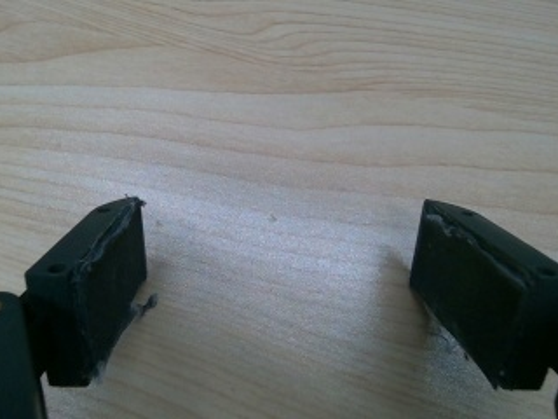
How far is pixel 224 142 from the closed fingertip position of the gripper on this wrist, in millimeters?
35

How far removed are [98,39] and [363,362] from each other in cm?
14.5

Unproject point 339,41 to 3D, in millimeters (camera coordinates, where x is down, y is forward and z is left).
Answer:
(-65, 149, -23)

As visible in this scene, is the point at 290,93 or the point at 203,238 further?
the point at 290,93

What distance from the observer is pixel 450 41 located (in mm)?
153

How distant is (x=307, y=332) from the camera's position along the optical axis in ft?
0.318

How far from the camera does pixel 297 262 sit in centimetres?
10.5

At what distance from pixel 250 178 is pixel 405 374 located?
0.220 ft

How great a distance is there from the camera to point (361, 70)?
0.142m

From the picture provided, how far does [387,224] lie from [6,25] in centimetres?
16.3

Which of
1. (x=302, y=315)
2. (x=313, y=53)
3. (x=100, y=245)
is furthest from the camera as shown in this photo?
(x=313, y=53)

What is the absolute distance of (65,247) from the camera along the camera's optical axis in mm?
64

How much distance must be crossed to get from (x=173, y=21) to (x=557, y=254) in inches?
6.04

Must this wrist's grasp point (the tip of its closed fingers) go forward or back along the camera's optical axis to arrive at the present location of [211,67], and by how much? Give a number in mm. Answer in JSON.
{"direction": "forward", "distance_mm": 25}

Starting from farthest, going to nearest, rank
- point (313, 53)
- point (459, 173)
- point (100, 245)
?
point (313, 53), point (459, 173), point (100, 245)

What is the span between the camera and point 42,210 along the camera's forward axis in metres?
0.106

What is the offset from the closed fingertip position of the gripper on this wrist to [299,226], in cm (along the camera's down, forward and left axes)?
(-0.2, -0.2, -0.6)

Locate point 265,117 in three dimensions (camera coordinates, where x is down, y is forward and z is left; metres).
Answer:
(-0.031, 0.128, 0.005)

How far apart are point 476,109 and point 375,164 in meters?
0.046

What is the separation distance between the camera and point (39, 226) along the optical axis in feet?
0.341

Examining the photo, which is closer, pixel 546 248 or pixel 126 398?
pixel 126 398

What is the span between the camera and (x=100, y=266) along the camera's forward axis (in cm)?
6.5

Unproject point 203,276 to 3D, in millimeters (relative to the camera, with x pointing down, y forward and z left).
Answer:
(18, 101, 21)

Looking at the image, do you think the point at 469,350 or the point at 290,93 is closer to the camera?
the point at 469,350

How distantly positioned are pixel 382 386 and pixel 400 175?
6.2 centimetres

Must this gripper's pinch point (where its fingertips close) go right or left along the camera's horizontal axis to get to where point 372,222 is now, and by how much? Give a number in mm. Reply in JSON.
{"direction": "right", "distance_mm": 27}

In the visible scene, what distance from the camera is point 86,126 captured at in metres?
0.121
